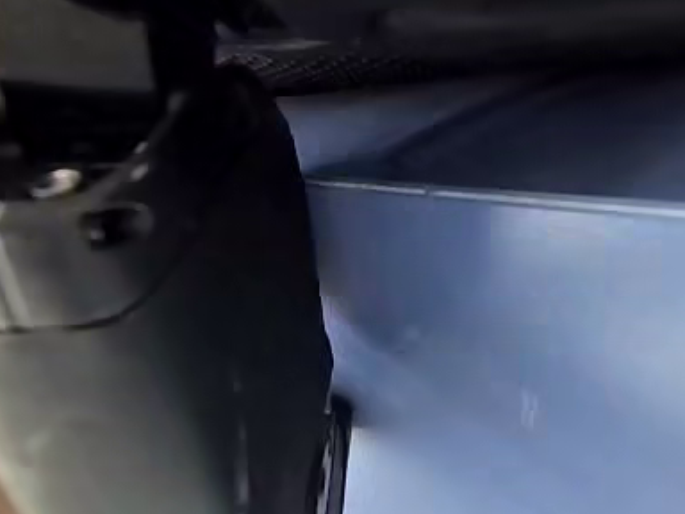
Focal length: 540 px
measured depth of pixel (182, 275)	0.053 m
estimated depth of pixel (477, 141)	0.070 m
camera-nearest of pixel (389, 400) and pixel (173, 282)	Pixel (173, 282)
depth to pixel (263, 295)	0.063 m
